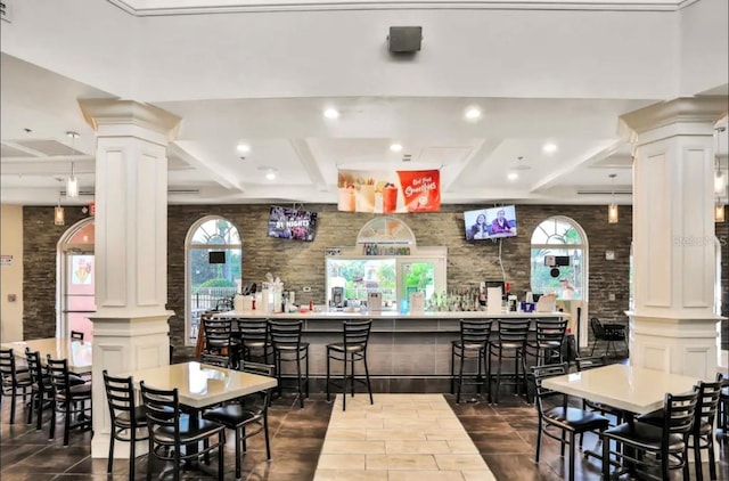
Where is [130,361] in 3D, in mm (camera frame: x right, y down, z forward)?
(-2020, 1047, 4055)

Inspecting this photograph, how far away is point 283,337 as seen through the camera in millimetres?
6164

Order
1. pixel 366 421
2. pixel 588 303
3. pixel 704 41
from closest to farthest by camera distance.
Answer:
pixel 704 41 < pixel 366 421 < pixel 588 303

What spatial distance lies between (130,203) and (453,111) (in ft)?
9.75

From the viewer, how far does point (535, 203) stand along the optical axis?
32.7ft

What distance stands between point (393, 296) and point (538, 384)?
5983 millimetres

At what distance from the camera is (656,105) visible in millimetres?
4027

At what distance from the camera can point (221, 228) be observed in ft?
33.3

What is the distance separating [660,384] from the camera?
3.63 metres

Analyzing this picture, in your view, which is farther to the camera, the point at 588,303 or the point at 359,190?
the point at 588,303

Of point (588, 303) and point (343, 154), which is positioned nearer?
point (343, 154)

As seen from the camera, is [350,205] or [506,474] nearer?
[506,474]

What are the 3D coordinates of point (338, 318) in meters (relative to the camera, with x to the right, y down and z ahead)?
(-0.36, 1.09, 6.54)

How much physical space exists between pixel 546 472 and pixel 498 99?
10.4 ft

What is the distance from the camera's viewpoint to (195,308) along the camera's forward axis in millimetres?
10062

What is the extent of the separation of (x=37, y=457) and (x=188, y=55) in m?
3.87

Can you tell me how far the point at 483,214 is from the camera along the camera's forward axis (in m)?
9.72

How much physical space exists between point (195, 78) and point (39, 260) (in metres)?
8.34

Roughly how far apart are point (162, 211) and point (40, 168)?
4284 millimetres

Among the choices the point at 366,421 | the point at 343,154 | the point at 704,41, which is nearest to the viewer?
the point at 704,41

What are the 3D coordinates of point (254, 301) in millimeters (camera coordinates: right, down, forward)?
(-1670, 926, 7141)

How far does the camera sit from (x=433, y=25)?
390 cm

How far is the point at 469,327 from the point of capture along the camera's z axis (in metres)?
6.11
